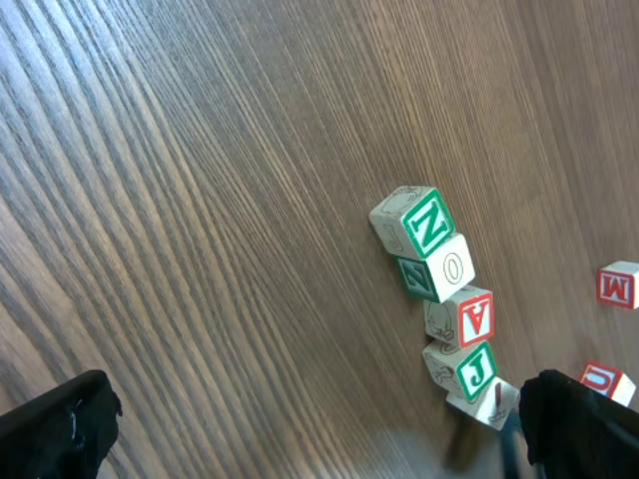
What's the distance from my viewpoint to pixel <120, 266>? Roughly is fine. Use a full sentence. In camera coordinates, pixel <120, 266> has a depth of 190 mm.
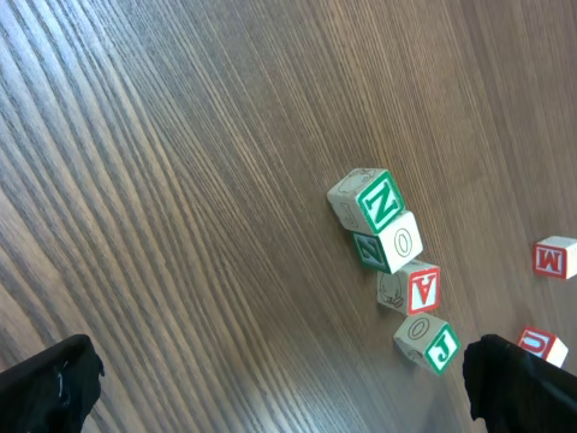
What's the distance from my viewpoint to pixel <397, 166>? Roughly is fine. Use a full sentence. In camera coordinates, pixel <397, 166> has a depth of 274 mm.
